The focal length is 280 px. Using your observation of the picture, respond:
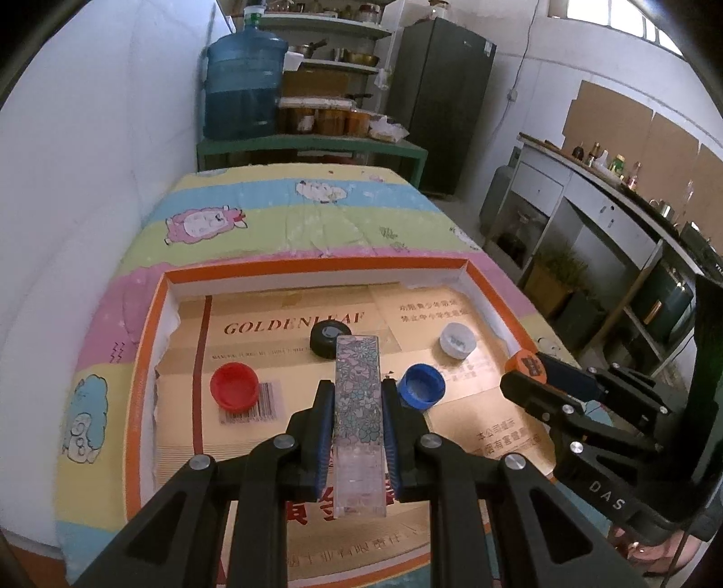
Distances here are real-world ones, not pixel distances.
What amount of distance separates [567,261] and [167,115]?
162.3 cm

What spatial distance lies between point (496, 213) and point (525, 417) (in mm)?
1576

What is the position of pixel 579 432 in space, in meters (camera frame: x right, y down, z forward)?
(0.103, 0.055, 0.089)

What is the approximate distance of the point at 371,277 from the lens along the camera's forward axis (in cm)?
25.9

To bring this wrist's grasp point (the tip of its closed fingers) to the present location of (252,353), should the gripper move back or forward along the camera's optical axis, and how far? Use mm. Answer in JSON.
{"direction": "forward", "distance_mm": 57}

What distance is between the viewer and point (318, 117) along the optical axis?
0.771 metres

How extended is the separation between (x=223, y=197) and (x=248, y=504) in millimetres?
445

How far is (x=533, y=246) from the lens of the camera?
118.9cm

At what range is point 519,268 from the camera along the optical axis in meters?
1.248

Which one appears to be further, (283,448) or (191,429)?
(191,429)

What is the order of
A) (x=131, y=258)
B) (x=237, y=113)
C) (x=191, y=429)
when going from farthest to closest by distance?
(x=237, y=113), (x=131, y=258), (x=191, y=429)

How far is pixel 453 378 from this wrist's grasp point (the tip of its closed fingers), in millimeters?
102

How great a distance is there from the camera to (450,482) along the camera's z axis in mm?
60

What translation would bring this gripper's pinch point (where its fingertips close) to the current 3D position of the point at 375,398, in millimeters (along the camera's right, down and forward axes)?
(8, -1, -21)

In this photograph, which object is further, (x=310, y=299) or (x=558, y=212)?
(x=558, y=212)

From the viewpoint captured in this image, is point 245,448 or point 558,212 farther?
point 558,212

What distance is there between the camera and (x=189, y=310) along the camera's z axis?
205 mm

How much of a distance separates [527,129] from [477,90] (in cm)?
47.6

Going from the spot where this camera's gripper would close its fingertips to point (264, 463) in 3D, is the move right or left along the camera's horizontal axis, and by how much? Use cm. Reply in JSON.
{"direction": "left", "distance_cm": 2.6}

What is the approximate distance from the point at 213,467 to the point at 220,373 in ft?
0.330

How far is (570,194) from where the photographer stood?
85.2 centimetres

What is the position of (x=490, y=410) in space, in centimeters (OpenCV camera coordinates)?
(10.1, 7.3, 18.5)

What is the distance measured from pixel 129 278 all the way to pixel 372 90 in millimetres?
2078

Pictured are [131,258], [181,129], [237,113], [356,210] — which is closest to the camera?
[131,258]

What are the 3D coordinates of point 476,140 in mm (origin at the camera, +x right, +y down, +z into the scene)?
(975, -1433, 1791)

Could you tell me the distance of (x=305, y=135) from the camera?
0.776 meters

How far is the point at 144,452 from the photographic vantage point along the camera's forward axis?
0.109 m
